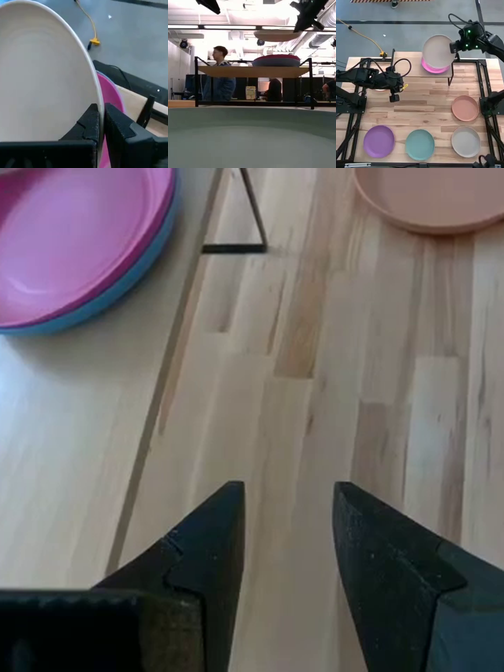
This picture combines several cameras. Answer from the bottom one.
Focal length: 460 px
Q1. Measure the sideways offset of the blue plate located at (x=108, y=295) from the jaws. I need it in centimeters.
A1. Left: 10.2 cm

Q2. For this image, determine the depth of the blue plate located at (x=108, y=295). I need it in centimeters.
A2. 28.4 cm

Q3. To center the gripper's aim on the blue plate located at (x=108, y=295), which vertical direction in the camera picture?
A3. Up

